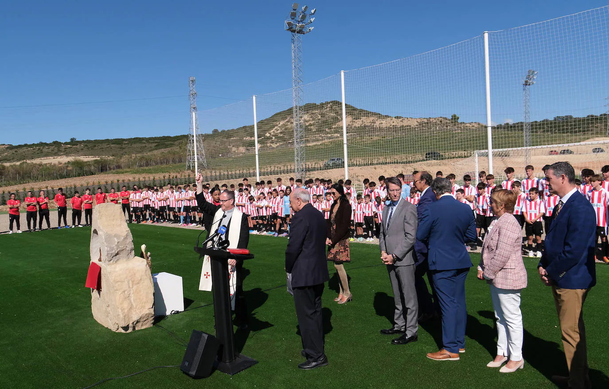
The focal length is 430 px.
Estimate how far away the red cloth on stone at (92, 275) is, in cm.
566.8
